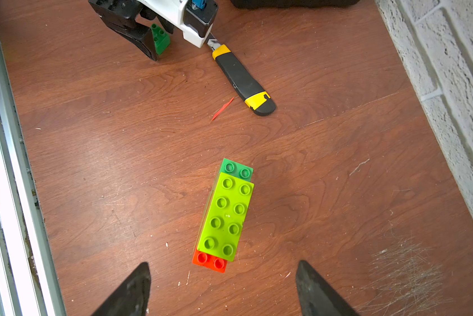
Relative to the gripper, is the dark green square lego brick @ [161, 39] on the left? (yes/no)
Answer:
yes
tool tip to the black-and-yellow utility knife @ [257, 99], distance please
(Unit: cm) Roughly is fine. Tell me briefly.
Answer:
The fingertips are 28 centimetres from the black-and-yellow utility knife.
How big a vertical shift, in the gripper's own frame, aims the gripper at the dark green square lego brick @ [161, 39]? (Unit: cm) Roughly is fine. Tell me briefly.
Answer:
Roughly 12 centimetres up.
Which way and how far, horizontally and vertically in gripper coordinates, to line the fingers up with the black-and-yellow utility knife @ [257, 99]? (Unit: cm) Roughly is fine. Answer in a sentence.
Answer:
It's 5 centimetres right and 4 centimetres up in the gripper's frame.
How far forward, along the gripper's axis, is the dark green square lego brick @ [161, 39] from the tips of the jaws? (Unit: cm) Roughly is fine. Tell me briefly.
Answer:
Roughly 30 centimetres ahead of the tips.
